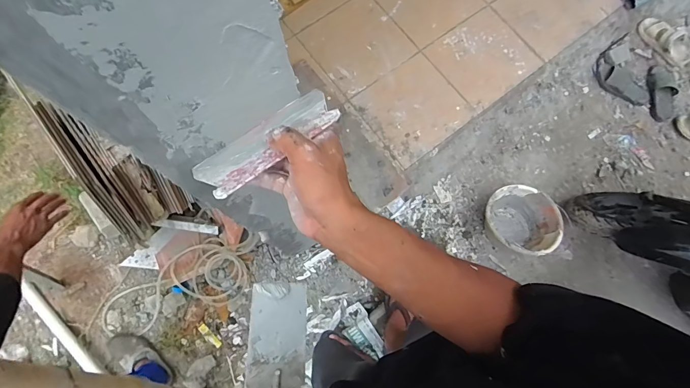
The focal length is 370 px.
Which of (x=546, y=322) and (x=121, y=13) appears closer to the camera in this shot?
(x=121, y=13)

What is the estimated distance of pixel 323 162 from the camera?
0.322 metres

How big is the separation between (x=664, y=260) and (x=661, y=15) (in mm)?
1395

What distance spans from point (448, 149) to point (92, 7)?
151.8 centimetres

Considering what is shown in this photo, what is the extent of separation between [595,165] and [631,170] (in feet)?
0.544

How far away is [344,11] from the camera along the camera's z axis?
5.505 ft

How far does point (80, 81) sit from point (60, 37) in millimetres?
37

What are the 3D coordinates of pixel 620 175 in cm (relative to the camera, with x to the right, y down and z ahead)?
(125.3, -8.5, 166.8)

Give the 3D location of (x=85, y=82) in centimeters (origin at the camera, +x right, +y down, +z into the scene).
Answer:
(-18.1, -7.8, 25.5)

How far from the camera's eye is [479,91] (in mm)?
1603

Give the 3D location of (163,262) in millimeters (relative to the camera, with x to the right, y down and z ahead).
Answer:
(-745, 281, 1504)

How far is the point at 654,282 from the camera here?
1.511 m

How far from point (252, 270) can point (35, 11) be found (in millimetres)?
1440

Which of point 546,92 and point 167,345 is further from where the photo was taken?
point 546,92

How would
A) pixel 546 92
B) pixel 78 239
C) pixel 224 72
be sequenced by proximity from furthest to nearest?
pixel 546 92, pixel 78 239, pixel 224 72

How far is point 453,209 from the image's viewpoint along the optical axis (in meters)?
1.622

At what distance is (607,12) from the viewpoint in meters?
1.668

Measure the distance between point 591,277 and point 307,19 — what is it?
5.495 ft

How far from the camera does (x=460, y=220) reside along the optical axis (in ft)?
5.298

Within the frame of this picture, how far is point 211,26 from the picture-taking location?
284mm

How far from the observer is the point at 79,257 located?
1.484 meters

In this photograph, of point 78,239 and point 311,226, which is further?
point 78,239

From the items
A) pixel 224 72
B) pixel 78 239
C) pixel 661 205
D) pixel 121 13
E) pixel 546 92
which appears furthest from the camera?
pixel 546 92
